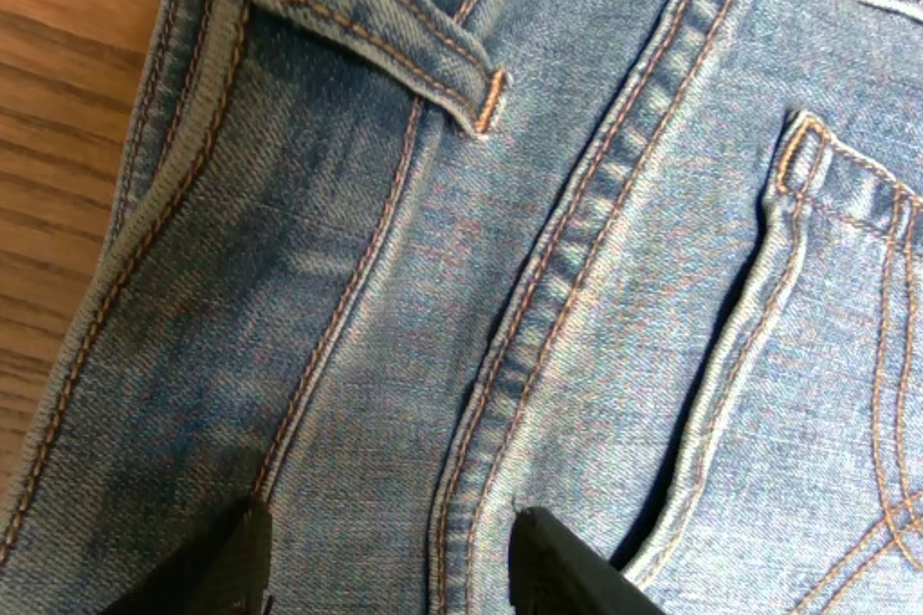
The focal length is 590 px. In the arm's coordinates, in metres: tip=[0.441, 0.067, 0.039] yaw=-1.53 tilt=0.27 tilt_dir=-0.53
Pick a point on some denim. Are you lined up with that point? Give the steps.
Denim: pixel (534, 255)
Where the gripper would land: (367, 433)
Error right in the image: about 0.038 m
Error up in the image: about 0.039 m
Image right, in the arm's axes = (cos(yaw), sin(yaw)) = (cos(-1.53), sin(-1.53)) = (0.041, -0.999)
Image up, in the arm's axes = (-sin(yaw), cos(yaw)) = (0.999, 0.041)
Move = error right * image right + error up * image up = 0.038 * (0.041, -0.999) + 0.039 * (0.999, 0.041) = (0.041, -0.036) m
Target = tip + move = (0.441, 0.067) + (0.041, -0.036) = (0.482, 0.031) m
Distance to move = sqrt(0.041^2 + (-0.036)^2) = 0.055 m
Lined up (within 0.02 m)? 0.055 >= 0.02, so no
